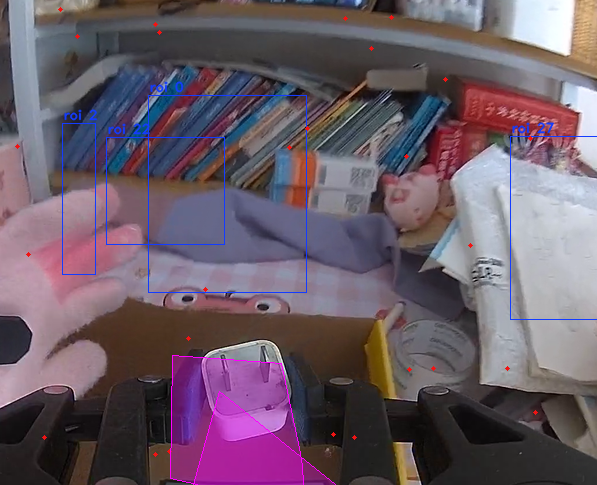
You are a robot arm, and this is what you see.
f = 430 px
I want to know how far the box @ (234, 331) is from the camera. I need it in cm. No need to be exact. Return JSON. {"estimate_cm": 29}
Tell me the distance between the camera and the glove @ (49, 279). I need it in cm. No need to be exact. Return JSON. {"estimate_cm": 16}
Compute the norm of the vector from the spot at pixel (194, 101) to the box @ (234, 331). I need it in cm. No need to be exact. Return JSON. {"estimate_cm": 46}
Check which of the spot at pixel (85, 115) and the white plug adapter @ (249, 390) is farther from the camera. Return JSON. {"estimate": "spot at pixel (85, 115)"}
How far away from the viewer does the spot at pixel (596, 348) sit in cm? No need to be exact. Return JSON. {"estimate_cm": 33}
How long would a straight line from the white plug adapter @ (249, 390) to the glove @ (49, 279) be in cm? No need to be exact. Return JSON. {"estimate_cm": 10}
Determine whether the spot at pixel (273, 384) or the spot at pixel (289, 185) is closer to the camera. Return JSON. {"estimate": "spot at pixel (273, 384)"}
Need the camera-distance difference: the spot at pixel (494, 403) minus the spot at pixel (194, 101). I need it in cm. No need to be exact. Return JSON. {"estimate_cm": -28}
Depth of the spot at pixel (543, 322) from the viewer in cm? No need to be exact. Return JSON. {"estimate_cm": 35}
